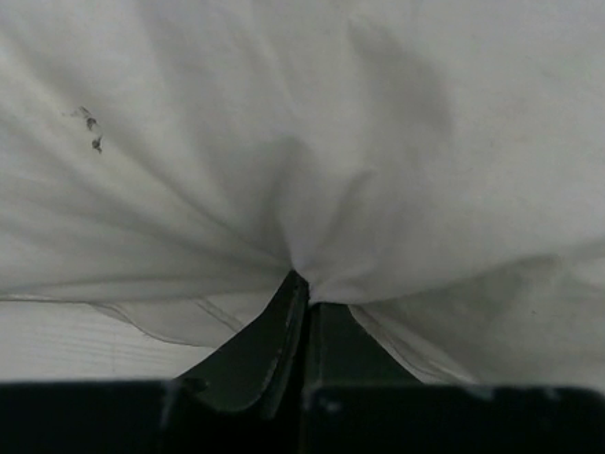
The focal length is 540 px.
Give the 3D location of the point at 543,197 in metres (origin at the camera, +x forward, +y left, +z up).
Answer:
(0.138, -0.063, 0.008)

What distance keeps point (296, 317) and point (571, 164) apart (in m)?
0.09

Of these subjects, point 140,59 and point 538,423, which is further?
point 140,59

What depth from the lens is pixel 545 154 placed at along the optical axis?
13.8 cm

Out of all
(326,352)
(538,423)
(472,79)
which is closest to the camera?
(538,423)

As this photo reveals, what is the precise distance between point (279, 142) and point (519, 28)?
0.223ft

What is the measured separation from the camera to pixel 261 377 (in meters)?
0.08

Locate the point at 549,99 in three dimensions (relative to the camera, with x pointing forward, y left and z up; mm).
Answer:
(136, -64, 33)

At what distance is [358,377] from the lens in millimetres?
77

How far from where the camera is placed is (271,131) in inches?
5.75

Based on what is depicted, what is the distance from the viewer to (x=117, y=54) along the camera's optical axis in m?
0.15

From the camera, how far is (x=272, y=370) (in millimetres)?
81

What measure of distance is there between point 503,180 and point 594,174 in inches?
0.97

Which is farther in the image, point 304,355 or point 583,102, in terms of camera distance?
point 583,102

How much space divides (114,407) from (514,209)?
0.411 feet

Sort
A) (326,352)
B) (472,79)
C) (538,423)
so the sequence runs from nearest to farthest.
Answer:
(538,423), (326,352), (472,79)

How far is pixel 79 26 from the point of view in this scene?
0.15 m

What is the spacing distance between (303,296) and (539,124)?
0.251 ft

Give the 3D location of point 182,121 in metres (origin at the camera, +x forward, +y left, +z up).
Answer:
(0.153, 0.033, 0.029)

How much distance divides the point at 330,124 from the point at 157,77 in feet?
0.16

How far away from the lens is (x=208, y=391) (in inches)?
2.82

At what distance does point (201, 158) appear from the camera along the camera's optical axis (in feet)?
0.51
